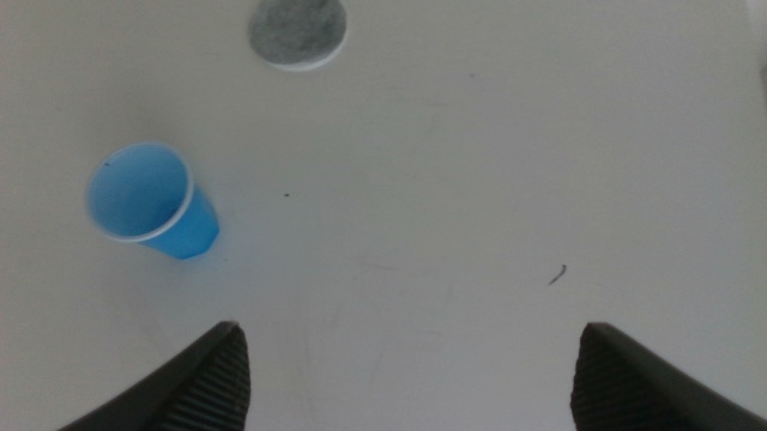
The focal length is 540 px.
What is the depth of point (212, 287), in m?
0.402
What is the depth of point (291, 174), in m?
0.432
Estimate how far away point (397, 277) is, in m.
0.391
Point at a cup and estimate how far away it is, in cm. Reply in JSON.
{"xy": [151, 199], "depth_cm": 39.8}
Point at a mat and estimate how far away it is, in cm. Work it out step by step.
Location: (297, 30)
Endpoints: (248, 35), (346, 35)
Size in the image = 346 - 248 = 98 px
True size ≈ 8.9 cm
Distance = focal length · true size / size in the image = 540 · 8.9 / 98 = 49.0 cm
